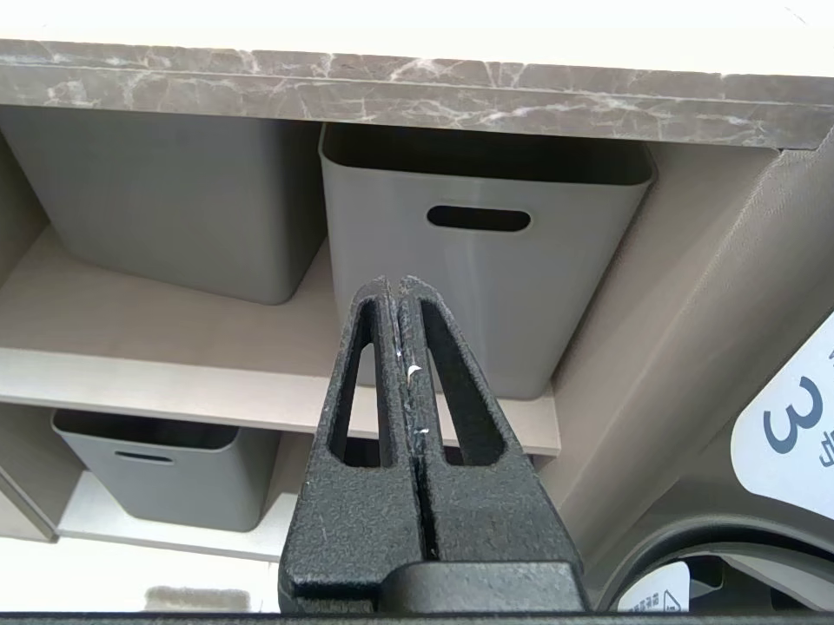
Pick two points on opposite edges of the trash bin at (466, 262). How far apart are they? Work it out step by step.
Actual span ≈ 23.3 cm
Edge pixels: (331, 255), (603, 271)
Apparent span = √((603 - 331)² + (271 - 255)²) = 272 px
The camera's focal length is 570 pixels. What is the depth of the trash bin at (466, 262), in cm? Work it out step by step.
Depth = focal length × actual span / apparent span = 570 × 23.3 / 272 = 48.8 cm
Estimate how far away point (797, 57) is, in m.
0.268
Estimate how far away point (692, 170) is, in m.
0.369
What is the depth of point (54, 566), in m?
0.948
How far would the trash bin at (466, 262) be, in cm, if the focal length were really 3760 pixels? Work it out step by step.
Depth = focal length × actual span / apparent span = 3760 × 23.3 / 272 = 322.1 cm
